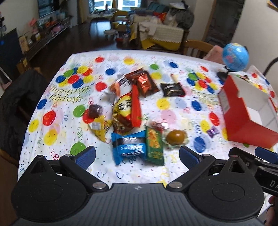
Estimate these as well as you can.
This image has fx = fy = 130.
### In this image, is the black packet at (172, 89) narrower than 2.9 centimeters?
no

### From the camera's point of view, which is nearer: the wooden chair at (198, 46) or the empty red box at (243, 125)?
the empty red box

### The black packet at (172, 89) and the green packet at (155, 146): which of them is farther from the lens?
the black packet

